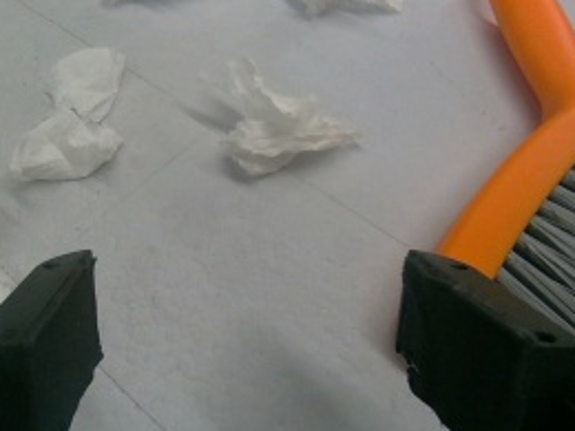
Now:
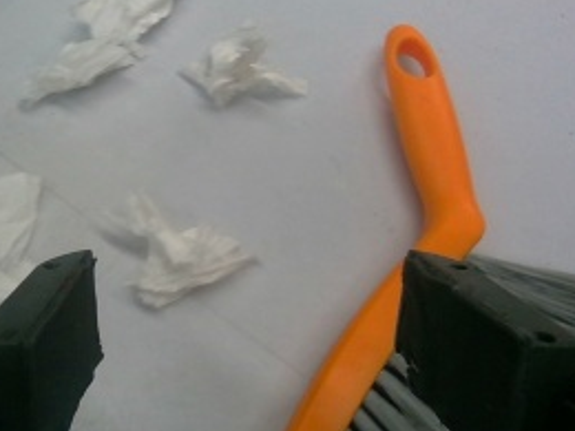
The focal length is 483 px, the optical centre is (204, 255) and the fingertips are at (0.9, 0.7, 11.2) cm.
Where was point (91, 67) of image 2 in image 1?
out of view
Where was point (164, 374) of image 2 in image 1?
[259, 242]
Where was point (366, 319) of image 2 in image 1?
[483, 204]
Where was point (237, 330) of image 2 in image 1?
[341, 205]
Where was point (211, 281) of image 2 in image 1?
[316, 149]
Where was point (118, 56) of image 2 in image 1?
out of view
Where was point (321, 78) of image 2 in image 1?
[415, 0]
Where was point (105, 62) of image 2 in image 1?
out of view
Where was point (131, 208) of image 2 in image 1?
[230, 72]
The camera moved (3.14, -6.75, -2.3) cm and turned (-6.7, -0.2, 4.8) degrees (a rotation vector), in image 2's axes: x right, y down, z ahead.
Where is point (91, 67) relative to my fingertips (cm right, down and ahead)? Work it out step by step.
In image 1: out of view, so can't triangulate
Estimated depth ≈ 22.9 cm
Right of the camera = (x - centre x) * depth / focal length = (91 - 204) * 22.9 / 483 = -5.4 cm
Down from the camera = (y - centre y) * depth / focal length = (67 - 255) * 22.9 / 483 = -8.9 cm
From the fingertips = (right, down, depth) - fingertips = (-5.4, -8.9, 22.9) - (0.9, 0.7, 11.2) = (-6.3, -9.6, 11.7) cm
Between the fingers? no
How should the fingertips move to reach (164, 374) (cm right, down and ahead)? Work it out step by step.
In image 1: (259, 242)
Lens distortion: small
Corrected for the turn = (259, 242) rotated by (6.7, 0.2, -4.8) degrees = (258, 180)
Parallax in y = 180 - 374 = -194 px
Pixels from centre = 180 - 255 = -75 px
Depth = (focal length * move down - pixels from centre * move ahead) / parallax = (483 * (-6.75) - (-75) * (-2.3)) / (-194) = (-3260.25 - 172.5) / (-194) = -3432.75 / (-194) = 17.7 cm
Right of the camera = (x - centre x) * depth / focal length = (164 - 204) * 17.7 / 483 = -1.5 cm
Down from the camera = (y - centre y) * depth / focal length = (374 - 255) * 17.7 / 483 = 4.4 cm
From the fingertips = (right, down, depth) - fingertips = (-1.5, 4.4, 17.7) - (0.9, 0.7, 11.2) = (-2.4, 3.7, 6.5) cm
Between the fingers? no
